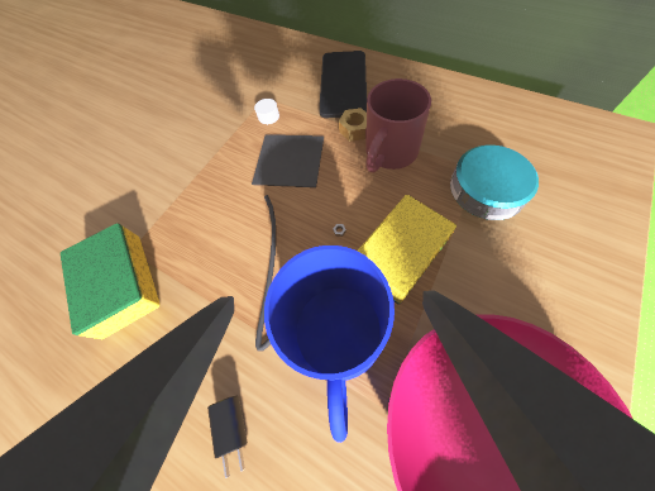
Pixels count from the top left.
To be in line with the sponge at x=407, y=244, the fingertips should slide 3.1 in right.
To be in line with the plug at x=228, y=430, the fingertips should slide 3.2 in left.
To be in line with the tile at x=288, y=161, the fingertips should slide 2.0 in left.
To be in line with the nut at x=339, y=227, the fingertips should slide 0.6 in right.
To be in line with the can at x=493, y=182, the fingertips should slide 7.0 in right.
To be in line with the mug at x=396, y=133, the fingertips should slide 3.0 in right.
